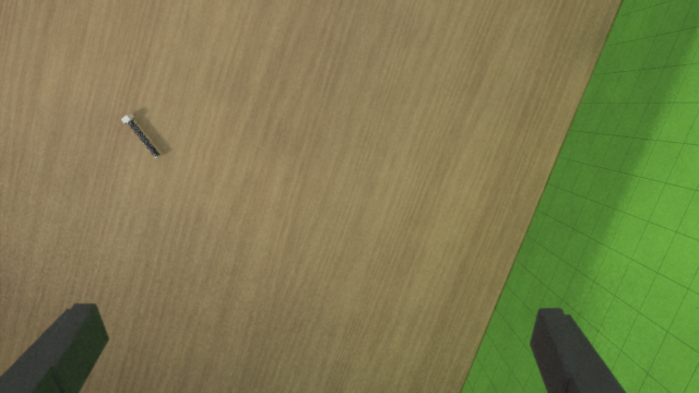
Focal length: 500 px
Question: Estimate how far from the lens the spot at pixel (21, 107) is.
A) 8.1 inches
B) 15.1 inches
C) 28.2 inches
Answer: A) 8.1 inches

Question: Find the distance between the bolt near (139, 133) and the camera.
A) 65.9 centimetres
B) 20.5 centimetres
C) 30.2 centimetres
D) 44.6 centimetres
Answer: B) 20.5 centimetres

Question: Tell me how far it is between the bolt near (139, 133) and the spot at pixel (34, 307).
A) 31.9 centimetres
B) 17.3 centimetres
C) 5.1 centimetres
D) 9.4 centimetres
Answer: D) 9.4 centimetres

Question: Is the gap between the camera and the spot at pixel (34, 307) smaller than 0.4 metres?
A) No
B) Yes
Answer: B) Yes

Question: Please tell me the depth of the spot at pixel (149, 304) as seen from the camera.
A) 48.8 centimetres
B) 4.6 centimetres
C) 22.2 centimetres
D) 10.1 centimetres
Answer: C) 22.2 centimetres

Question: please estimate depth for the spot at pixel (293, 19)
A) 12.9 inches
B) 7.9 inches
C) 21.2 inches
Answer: B) 7.9 inches

